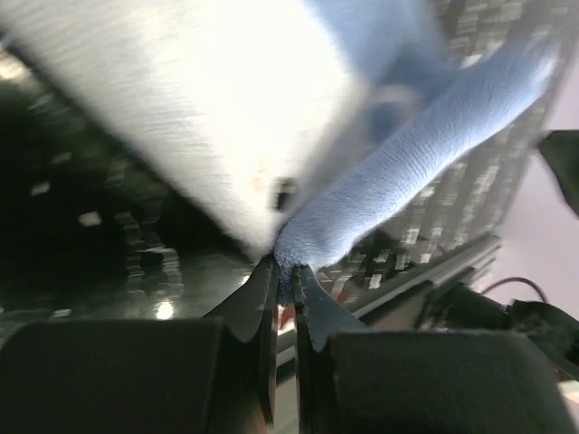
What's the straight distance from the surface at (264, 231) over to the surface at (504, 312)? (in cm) Estimated: 41.1 centimetres.
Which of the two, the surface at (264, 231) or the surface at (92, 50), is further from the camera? The surface at (264, 231) is the more distant one.
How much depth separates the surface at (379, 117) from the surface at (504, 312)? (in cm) The gap is 26.1 centimetres.
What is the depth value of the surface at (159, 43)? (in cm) Depth: 9.4 centimetres.
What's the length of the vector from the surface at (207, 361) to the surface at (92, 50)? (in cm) Estimated: 8.0 centimetres.
